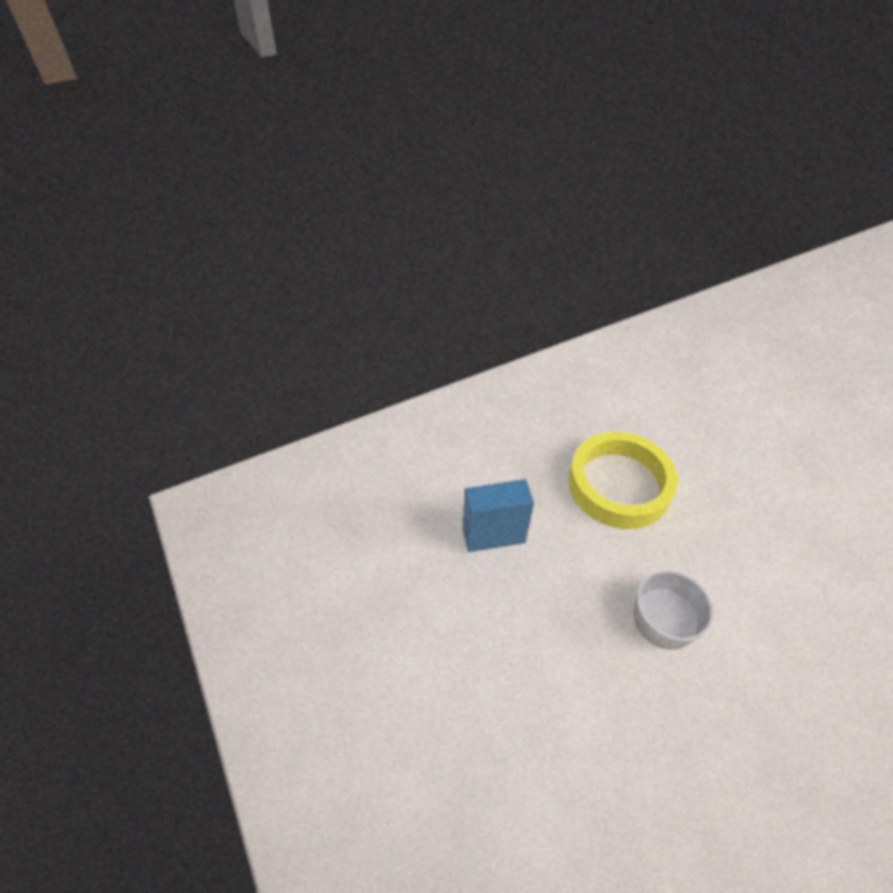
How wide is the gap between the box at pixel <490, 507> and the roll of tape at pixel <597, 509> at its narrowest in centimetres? 5.9
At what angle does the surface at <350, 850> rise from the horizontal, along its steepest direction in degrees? 0
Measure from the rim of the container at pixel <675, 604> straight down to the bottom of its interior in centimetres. 2.3
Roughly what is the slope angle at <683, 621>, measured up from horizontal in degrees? 0
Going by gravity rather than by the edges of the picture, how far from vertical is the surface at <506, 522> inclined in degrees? 0
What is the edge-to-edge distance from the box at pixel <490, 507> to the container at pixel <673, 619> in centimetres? 10.1
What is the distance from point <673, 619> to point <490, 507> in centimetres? 17.7
